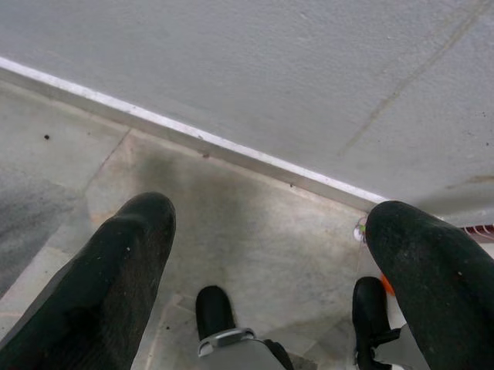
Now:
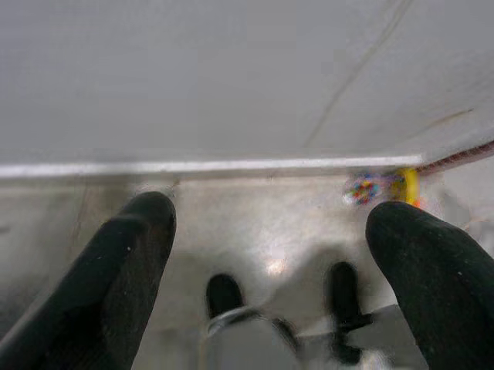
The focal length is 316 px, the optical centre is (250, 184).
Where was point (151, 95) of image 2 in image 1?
[218, 47]
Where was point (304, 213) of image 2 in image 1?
[310, 230]
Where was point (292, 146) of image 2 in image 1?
[322, 156]
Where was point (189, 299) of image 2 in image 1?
[174, 263]
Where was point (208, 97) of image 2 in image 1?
[265, 68]
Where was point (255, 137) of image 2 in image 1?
[291, 131]
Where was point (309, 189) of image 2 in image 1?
[324, 210]
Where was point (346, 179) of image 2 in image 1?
[362, 216]
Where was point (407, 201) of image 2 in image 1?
hidden
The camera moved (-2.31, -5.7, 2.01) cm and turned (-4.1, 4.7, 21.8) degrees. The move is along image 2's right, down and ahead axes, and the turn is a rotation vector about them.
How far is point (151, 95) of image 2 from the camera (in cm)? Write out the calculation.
In image 1: (218, 47)
Lens distortion: small
Without the rotation = (218, 47) rotated by (4.1, -4.7, -21.8) degrees = (135, 45)
Disparity in y = 45 - 95 = -50 px
Pixels from centre = 45 - 184 = -139 px
Depth = (focal length * move down - pixels from centre * move ahead) / disparity = (316 * (-5.7) - (-139) * 2.01) / (-50) = (-1801.2 - (-279.39)) / (-50) = -1521.81 / (-50) = 30.4 cm
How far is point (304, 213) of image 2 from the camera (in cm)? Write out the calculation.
In image 1: (310, 230)
Lens distortion: small
Without the rotation = (310, 230) rotated by (4.1, -4.7, -21.8) degrees = (292, 187)
Disparity in y = 187 - 213 = -26 px
Pixels from centre = 187 - 184 = 3 px
Depth = (focal length * move down - pixels from centre * move ahead) / disparity = (316 * (-5.7) - 3 * 2.01) / (-26) = (-1801.2 - 6.03) / (-26) = -1807.23 / (-26) = 69.5 cm
